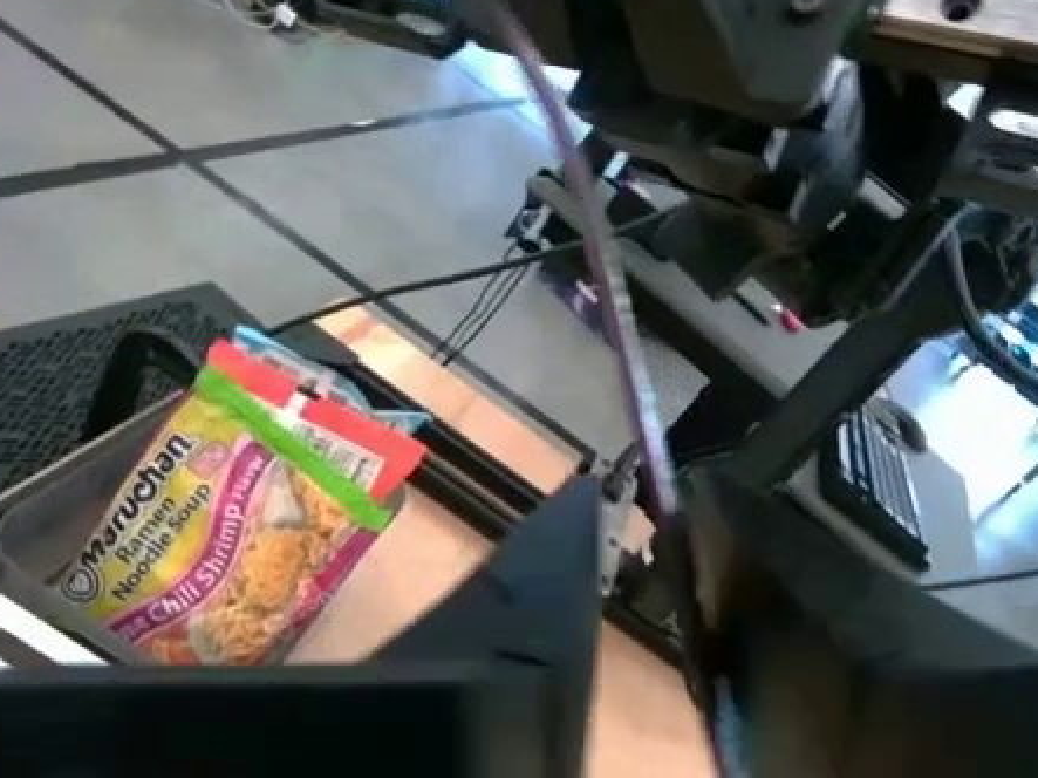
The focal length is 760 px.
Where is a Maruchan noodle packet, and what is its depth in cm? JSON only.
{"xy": [228, 542], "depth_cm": 37.1}
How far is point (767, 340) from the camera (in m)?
1.011
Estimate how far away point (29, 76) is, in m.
2.300
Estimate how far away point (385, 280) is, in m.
2.581
